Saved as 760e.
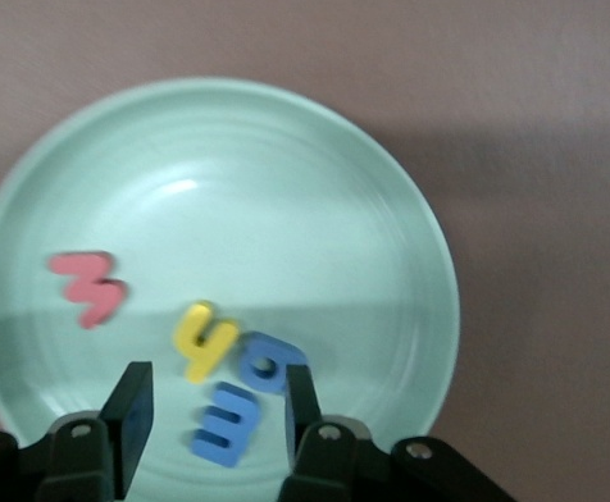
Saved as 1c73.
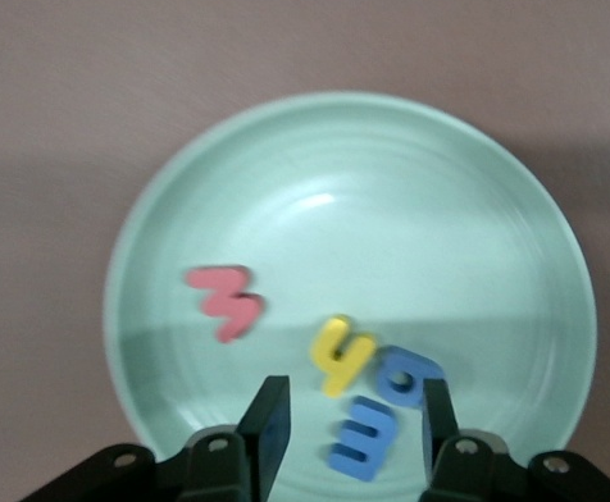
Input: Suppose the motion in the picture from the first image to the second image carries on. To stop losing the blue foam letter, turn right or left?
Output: right
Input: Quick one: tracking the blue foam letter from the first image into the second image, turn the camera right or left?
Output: right
